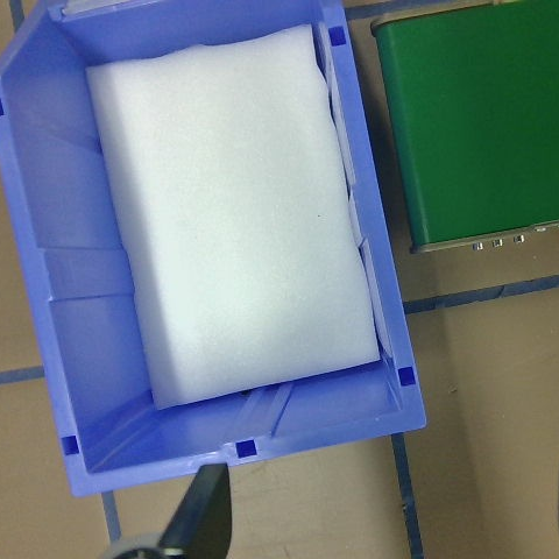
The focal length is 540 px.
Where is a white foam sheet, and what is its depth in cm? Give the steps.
Location: (218, 134)
Edges: (199, 46), (269, 384)
Apparent size = √((269 − 199)² + (384 − 46)²) = 345 px
Real size ≈ 25.2 cm
Depth = focal length × real size / apparent size = 540 × 25.2 / 345 = 39.4 cm
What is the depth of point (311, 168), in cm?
39.6
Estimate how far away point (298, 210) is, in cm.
39.7
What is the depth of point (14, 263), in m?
0.429
